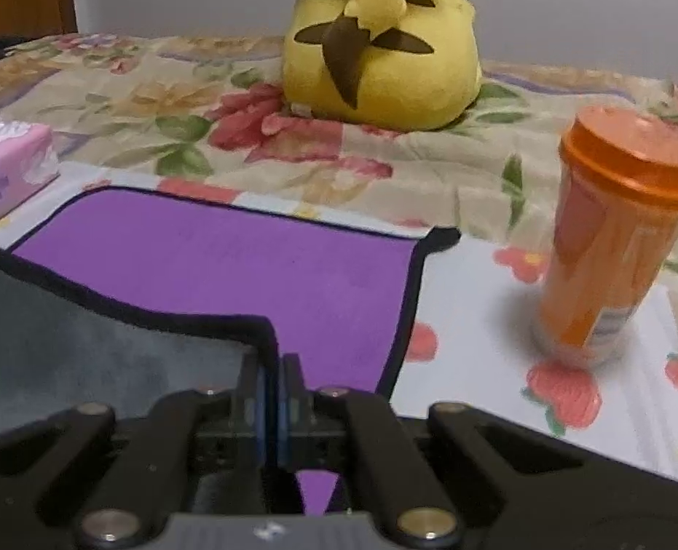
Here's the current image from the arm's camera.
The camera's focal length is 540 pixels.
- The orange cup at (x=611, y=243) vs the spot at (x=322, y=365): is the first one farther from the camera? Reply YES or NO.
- NO
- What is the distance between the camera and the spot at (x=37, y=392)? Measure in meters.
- 0.171 m
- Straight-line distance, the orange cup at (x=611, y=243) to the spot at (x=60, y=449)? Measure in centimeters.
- 24.8 cm
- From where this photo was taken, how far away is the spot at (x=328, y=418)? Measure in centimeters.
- 10.0 cm
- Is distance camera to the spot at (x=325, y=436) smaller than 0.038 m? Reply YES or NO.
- NO
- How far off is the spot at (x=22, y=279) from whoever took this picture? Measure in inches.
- 6.4 in
